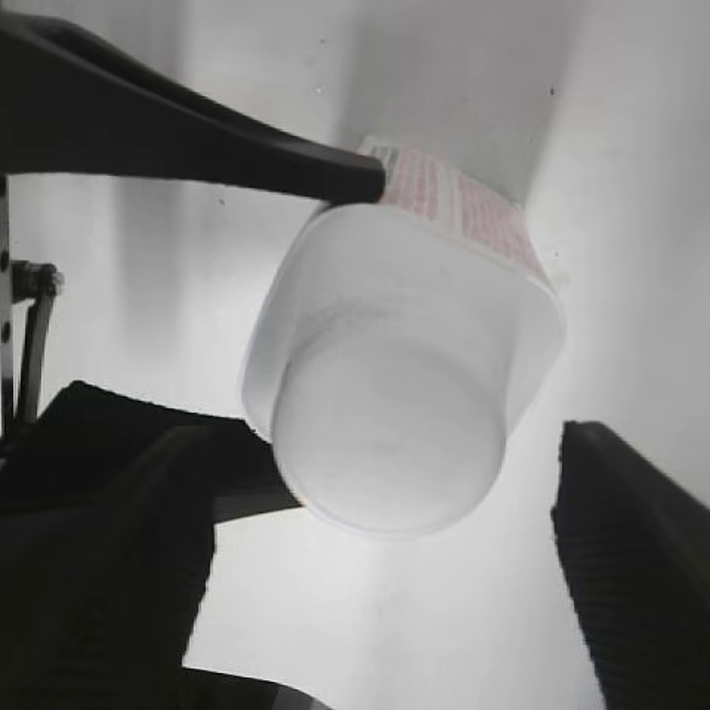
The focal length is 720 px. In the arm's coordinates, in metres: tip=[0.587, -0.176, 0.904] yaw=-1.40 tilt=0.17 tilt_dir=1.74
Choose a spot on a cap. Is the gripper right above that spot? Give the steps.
Cap: at (391, 422)
Spot straight below the gripper: (386, 480)
Error right in the image ~ 0.001 m
Error up in the image ~ 0.011 m
Image right, in the arm's axes = (cos(yaw), sin(yaw)) = (cos(-1.40), sin(-1.40)) = (0.170, -0.985)
Image up, in the arm's axes = (-sin(yaw), cos(yaw)) = (0.985, 0.170)
Move = error right * image right + error up * image up = 0.001 * (0.170, -0.985) + 0.011 * (0.985, 0.170) = (0.011, 0.001) m
New position = tip + move = (0.587, -0.176) + (0.011, 0.001) = (0.598, -0.175) m
Distance to move = sqrt(0.011**2 + 0.001**2) = 0.011 m
Lined up (within 0.02 m)? 0.011 < 0.02, so yes
